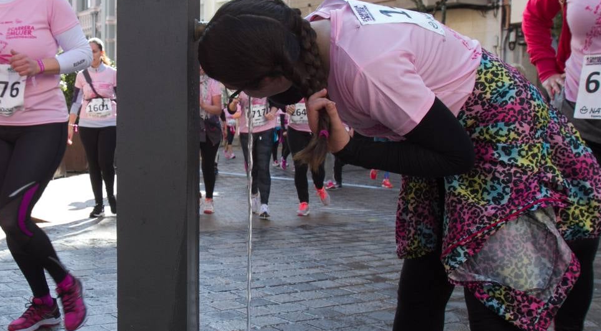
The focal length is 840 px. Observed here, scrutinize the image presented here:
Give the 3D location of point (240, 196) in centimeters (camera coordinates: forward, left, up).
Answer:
(1249, 89, -46)

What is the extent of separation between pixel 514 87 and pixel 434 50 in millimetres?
295

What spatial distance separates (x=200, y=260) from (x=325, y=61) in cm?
465

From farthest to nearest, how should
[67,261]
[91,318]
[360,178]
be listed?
[360,178], [67,261], [91,318]

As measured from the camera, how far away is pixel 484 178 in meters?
2.38

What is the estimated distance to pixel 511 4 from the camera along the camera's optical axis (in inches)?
1109

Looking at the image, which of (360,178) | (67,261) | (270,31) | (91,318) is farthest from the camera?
(360,178)

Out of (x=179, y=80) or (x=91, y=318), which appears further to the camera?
(x=91, y=318)

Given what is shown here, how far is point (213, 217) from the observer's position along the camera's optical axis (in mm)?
9631

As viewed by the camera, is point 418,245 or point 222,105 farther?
point 222,105

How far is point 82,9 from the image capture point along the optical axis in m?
57.1

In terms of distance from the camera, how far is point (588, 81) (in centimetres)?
344

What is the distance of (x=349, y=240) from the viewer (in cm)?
779

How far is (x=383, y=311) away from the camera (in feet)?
15.7

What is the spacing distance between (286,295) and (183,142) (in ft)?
10.3

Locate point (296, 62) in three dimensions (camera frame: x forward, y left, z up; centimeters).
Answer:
(213, 1, 26)

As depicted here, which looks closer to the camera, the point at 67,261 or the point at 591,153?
the point at 591,153

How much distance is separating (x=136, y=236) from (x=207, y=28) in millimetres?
570

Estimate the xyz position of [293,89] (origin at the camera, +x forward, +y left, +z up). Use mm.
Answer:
(2354, 22, 212)

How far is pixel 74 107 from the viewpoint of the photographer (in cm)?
1015

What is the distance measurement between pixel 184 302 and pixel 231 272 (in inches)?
149

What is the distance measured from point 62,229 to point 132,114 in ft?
21.4

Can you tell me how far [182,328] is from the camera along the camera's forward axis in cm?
222
